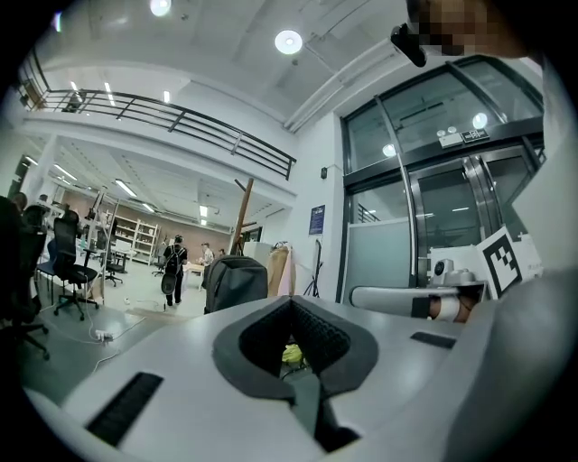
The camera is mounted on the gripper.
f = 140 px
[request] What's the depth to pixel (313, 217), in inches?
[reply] 87.3 in.
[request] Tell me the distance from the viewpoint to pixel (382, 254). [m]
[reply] 1.541 m.
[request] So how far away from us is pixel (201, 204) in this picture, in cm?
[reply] 342.7 cm.
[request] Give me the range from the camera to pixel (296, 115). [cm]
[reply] 294.0 cm.
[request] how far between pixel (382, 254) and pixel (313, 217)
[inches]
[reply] 45.8 in.
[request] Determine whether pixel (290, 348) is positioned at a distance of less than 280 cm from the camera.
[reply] Yep.
